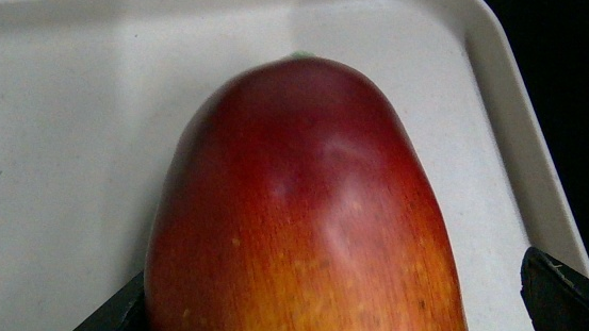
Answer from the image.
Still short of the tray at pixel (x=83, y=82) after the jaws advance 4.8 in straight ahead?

no

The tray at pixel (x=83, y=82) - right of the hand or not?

no

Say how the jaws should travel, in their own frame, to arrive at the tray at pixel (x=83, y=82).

3.1 in to the left, then 1.0 in up, then 2.2 in forward

